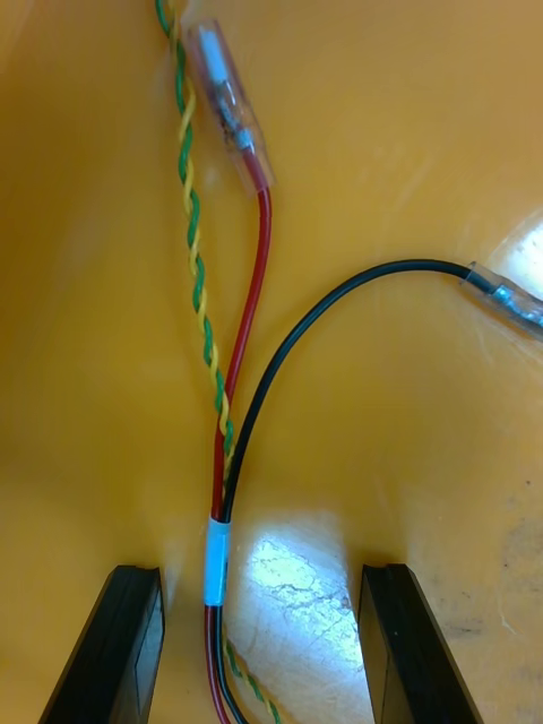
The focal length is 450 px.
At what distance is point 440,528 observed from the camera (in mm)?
94

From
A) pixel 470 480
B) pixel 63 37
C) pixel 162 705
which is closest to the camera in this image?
pixel 63 37

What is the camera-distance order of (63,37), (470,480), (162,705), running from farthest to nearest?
(162,705) → (470,480) → (63,37)

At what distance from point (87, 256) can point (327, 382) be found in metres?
0.049

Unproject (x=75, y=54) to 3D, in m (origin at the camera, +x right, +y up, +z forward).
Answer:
(-0.029, 0.047, 0.068)

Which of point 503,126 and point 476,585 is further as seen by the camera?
point 476,585

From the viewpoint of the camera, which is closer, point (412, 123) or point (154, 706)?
point (412, 123)

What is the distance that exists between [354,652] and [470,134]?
0.112 meters

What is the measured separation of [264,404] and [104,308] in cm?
3.4

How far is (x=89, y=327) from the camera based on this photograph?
0.266 feet

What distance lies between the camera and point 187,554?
9.7cm

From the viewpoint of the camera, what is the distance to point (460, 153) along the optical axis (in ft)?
0.236

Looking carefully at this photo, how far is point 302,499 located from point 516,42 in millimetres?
86

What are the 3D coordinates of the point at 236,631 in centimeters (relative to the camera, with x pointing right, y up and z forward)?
(-0.6, -6.3, 10.4)

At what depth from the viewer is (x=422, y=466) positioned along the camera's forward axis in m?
0.089

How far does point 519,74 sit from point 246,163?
0.146 ft

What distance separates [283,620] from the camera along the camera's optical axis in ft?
0.335

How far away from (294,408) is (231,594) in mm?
48

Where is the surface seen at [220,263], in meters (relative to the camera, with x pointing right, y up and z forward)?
(-0.007, 0.017, 0.077)

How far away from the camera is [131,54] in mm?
68

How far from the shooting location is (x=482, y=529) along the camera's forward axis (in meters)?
0.094

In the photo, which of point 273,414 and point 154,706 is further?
point 154,706

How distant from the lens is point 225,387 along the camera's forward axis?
0.085 meters
